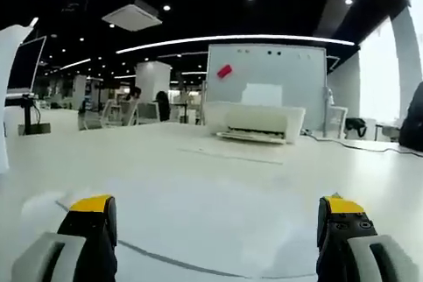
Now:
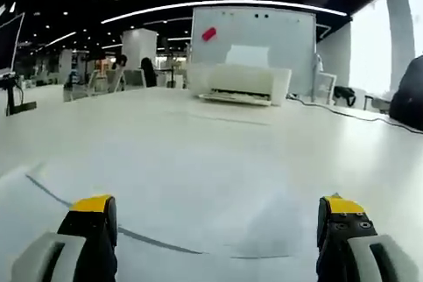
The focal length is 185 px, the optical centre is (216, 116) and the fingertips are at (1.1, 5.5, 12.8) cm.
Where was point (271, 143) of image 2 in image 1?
[284, 178]
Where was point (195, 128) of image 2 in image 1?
[212, 165]
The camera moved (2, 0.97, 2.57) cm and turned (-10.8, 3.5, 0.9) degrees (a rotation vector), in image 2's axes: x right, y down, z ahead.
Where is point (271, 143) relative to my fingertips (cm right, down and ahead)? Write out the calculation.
Match in image 1: (284, 178)
Lens distortion: small
Without the rotation = (284, 178) rotated by (10.8, -3.5, -0.9) degrees = (269, 139)
Parallax in y = 139 − 143 = -4 px, too small to triangulate
Depth by eye ≈ 30.2 cm
Right of the camera ≈ 9.2 cm
Down from the camera ≈ 4.6 cm
Offset = (right, down, depth) − fingertips = (9.2, 4.6, 30.2) − (1.1, 5.5, 12.8) = (8.1, -0.9, 17.4) cm
Would the fingertips close on that exact spot? no
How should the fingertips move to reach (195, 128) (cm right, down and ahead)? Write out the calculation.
Match in image 1: (212, 165)
Lens distortion: small
Without the rotation = (212, 165) rotated by (10.8, -3.5, -0.9) degrees = (201, 129)
Parallax in x = 201 − 195 = 6 px, too small to triangulate
Depth by eye ≈ 36.0 cm
Right of the camera = (x − centre x) × depth / focal length = (195 − 216) × 36.0 / 185 = -4.1 cm
Down from the camera = (y − centre y) × depth / focal length = (128 − 116) × 36.0 / 185 = 2.3 cm
Offset = (right, down, depth) − fingertips = (-4.1, 2.3, 36.0) − (1.1, 5.5, 12.8) = (-5.2, -3.2, 23.2) cm
Would the fingertips close on that exact spot? no
